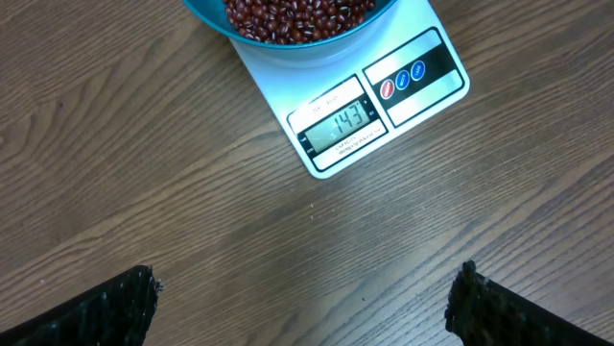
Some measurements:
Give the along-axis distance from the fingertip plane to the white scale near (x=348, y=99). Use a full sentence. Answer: The remaining forward travel before the fingers are even with the white scale is 19 cm.
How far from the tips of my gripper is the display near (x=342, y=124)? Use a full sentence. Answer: Measured at the fingertips, my distance to the display near (x=342, y=124) is 18 cm.
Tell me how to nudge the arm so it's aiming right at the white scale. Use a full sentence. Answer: In the plane normal to the approach direction, the tool must move to align with the white scale by 3 cm right and 1 cm up.
